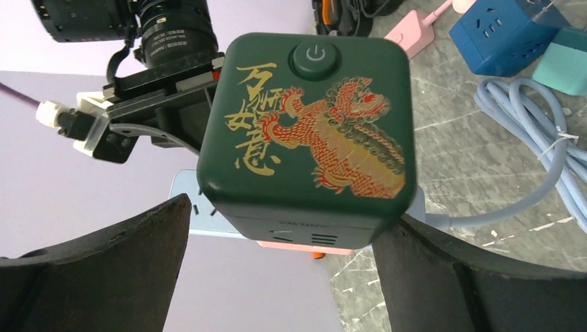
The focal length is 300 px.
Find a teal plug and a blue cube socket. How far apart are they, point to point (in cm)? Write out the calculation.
Teal plug: pixel (561, 69), depth ≈ 24.5 cm
Blue cube socket: pixel (504, 31), depth ≈ 25.6 cm
Gap in the image plane ≈ 5.4 cm
Depth gap = 25.6 − 24.5 = 1.1 cm
Straight-line distance = √(gap in the image plane² + depth gap²) = √(5.4² + 1.1²) = 5.5 cm
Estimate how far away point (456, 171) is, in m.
0.373
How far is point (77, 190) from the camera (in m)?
0.648
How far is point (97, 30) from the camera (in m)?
0.228
